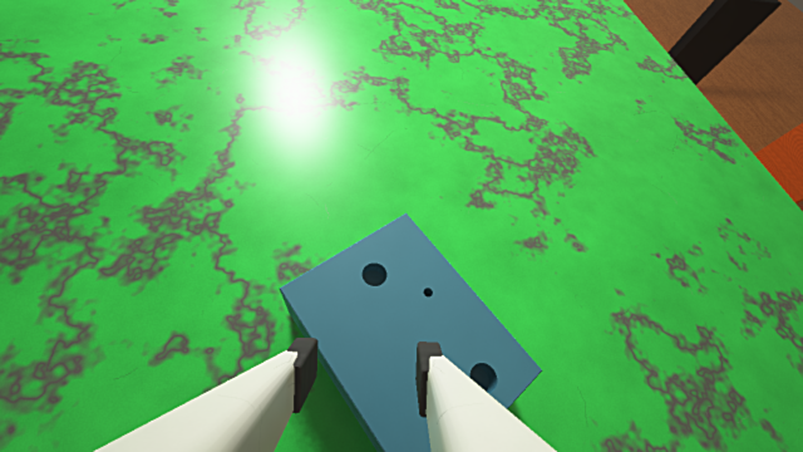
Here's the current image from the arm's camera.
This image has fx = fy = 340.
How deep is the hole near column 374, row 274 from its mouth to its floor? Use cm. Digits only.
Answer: 1.1
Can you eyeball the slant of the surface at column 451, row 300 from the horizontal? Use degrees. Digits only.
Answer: 0
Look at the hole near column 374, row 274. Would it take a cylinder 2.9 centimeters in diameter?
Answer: No
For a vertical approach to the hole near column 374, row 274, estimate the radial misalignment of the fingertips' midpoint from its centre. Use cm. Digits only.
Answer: 4.8
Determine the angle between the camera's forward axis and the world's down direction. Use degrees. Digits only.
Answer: 32
